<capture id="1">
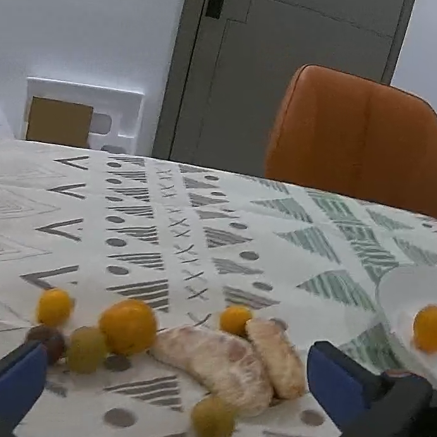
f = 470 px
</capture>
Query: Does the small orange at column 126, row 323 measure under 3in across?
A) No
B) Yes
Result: B) Yes
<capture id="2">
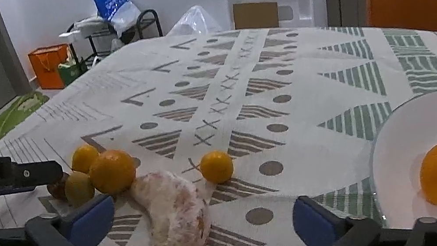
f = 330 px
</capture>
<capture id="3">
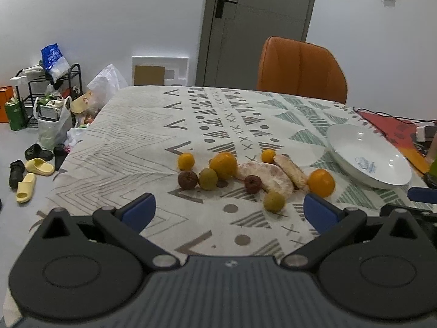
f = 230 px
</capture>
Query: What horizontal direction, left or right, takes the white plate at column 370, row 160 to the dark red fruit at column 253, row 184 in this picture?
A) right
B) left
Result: B) left
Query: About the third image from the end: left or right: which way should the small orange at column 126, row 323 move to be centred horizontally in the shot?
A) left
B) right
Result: B) right
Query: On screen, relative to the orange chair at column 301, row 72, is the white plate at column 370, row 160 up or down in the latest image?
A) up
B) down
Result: B) down
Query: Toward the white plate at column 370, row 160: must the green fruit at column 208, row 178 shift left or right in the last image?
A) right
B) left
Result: A) right
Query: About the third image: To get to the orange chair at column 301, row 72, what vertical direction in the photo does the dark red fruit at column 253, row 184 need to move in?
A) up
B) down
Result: A) up
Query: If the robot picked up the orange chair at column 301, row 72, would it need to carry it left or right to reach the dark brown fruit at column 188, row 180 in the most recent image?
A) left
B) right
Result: A) left
